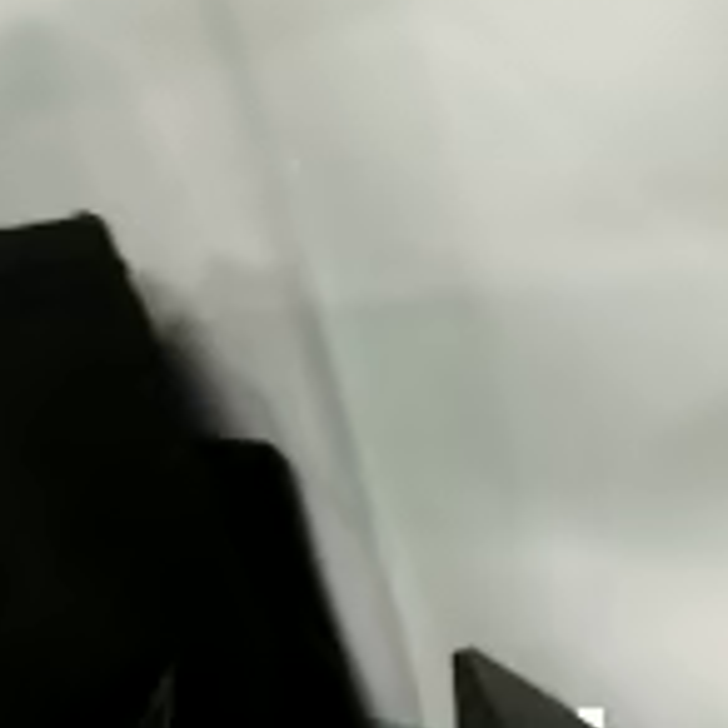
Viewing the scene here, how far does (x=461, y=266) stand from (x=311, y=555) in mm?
72

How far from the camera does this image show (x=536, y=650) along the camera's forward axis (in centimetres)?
19.2

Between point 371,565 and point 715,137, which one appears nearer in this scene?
point 715,137

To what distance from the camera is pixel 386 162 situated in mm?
182

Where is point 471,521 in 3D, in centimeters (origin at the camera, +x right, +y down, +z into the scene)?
(1.8, 2.7, 19.3)

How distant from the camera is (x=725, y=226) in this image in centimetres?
15.3

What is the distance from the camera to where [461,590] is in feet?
0.654

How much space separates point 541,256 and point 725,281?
27 millimetres

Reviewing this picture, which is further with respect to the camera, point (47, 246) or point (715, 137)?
point (47, 246)

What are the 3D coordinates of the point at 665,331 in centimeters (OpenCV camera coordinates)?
(4.2, -0.4, 16.3)

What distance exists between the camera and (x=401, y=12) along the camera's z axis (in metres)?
0.172

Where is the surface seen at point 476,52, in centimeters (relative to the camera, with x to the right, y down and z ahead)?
(1.6, -4.4, 16.7)

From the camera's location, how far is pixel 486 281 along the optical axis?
0.178 metres

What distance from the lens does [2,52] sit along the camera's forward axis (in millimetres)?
228

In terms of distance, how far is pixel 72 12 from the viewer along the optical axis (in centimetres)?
21.3

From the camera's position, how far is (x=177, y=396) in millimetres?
228

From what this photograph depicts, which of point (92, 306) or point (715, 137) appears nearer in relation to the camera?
point (715, 137)

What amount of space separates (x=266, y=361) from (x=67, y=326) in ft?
0.122

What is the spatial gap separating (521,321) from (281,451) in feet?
0.203

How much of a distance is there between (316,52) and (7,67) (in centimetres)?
7.8

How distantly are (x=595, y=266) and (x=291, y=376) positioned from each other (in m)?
0.066
